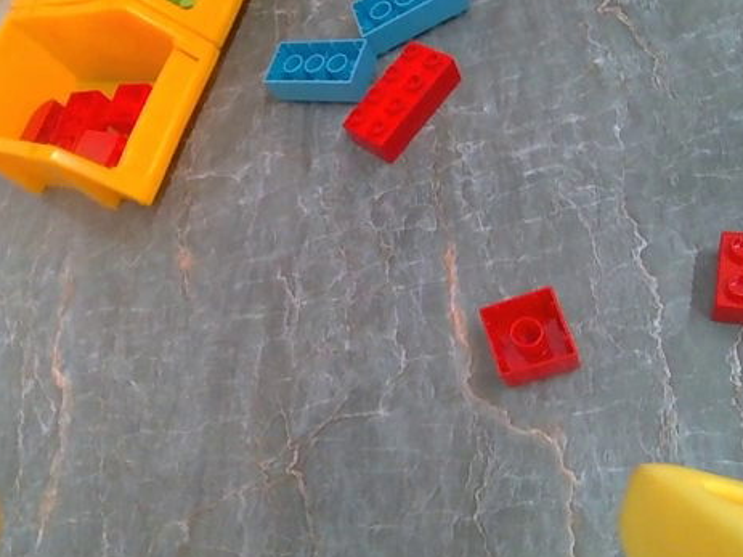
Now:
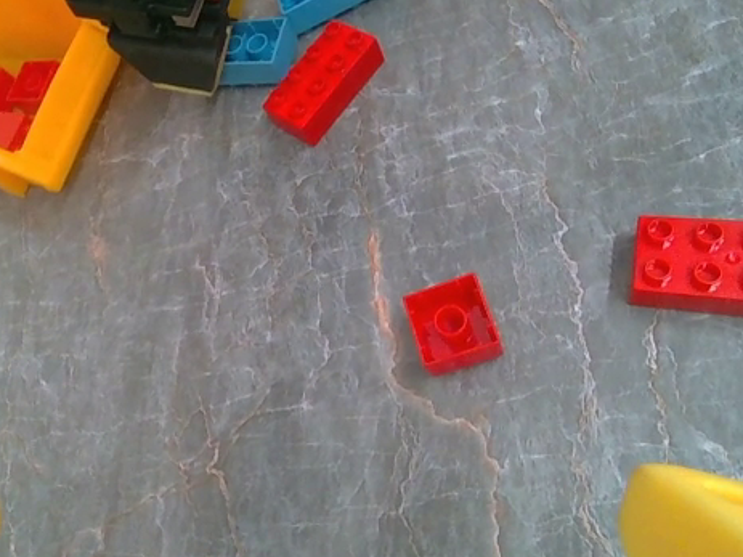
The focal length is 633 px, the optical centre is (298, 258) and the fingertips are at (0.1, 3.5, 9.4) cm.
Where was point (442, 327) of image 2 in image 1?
[518, 339]
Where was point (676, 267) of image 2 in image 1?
out of view
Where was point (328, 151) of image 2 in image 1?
[405, 168]
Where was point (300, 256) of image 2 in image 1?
[378, 268]
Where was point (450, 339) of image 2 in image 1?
[525, 351]
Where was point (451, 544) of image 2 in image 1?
[526, 553]
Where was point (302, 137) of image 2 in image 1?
[380, 154]
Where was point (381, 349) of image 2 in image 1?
[456, 359]
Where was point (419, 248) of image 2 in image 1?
[495, 261]
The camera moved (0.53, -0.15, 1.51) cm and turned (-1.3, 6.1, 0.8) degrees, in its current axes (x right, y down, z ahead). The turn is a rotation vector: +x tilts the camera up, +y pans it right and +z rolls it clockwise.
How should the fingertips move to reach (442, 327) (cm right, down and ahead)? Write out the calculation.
Match in image 1: (518, 339)
Lens distortion: small
Without the rotation = (518, 339) rotated by (1.3, -6.1, -0.8) degrees = (445, 320)
Parallax in y = 320 - 327 = -7 px, too small to triangulate
Estimated depth ≈ 26.0 cm
Right of the camera = (x - centre x) × depth / focal length = (442 - 298) × 26.0 / 633 = 5.9 cm
Down from the camera = (y - centre y) × depth / focal length = (327 - 258) × 26.0 / 633 = 2.8 cm
From the fingertips = (right, down, depth) - fingertips = (5.9, 2.8, 26.0) - (0.1, 3.5, 9.4) = (5.8, -0.7, 16.6) cm
Between the fingers? no
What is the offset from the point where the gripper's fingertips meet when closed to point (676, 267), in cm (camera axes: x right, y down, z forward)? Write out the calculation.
Match in image 1: out of view, so can't triangulate
Estimated depth ≈ 23.7 cm
Right of the camera ≈ 14.3 cm
Down from the camera ≈ 0.3 cm
From the fingertips = (right, down, depth) - fingertips = (14.3, 0.3, 23.7) - (0.1, 3.5, 9.4) = (14.2, -3.2, 14.3) cm
Between the fingers? no
